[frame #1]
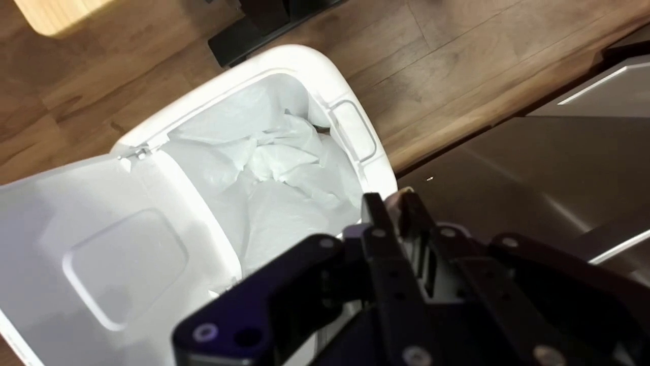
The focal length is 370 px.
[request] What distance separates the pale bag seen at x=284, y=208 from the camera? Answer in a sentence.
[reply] It's 728 mm away.
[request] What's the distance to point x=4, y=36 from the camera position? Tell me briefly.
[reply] Maybe 1050 mm.
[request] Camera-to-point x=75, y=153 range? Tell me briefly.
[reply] 1122 mm.
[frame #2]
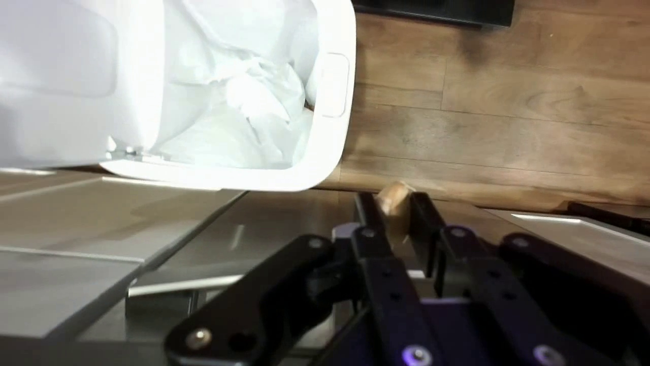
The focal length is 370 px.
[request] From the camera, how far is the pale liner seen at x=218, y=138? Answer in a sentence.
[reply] It's roughly 661 mm from the lens.
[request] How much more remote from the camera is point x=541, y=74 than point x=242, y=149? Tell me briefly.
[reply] Approximately 454 mm.
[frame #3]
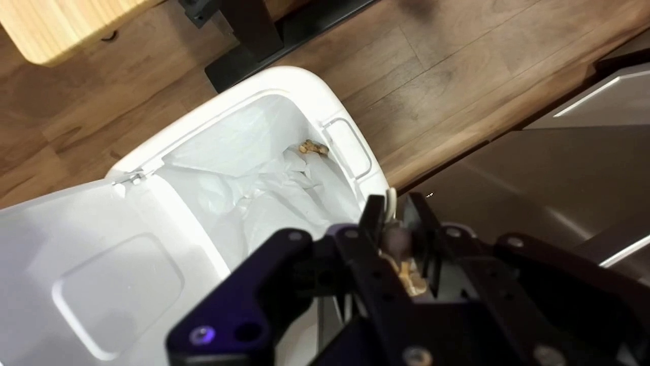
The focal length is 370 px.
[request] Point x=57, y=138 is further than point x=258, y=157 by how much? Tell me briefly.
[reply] 334 mm behind.
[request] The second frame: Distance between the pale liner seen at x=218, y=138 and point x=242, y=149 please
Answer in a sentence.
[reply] My estimate is 50 mm.
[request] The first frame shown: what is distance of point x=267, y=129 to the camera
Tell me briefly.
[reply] Roughly 743 mm.
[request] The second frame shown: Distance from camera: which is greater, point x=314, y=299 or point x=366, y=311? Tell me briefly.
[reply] Point x=314, y=299.
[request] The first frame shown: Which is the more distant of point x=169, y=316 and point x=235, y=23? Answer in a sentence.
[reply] Point x=235, y=23 is farther.
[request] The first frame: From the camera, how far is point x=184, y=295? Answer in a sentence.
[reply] That's 503 mm.
